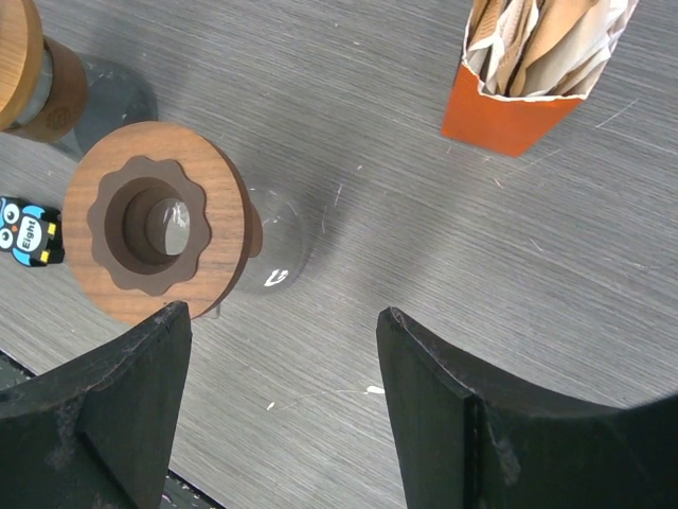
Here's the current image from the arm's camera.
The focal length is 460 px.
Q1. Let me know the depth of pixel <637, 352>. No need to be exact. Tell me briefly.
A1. 31 cm, roughly.

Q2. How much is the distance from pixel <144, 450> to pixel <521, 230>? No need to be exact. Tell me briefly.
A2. About 29 cm apart.

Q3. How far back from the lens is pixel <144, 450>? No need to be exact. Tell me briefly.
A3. 10 cm or so.

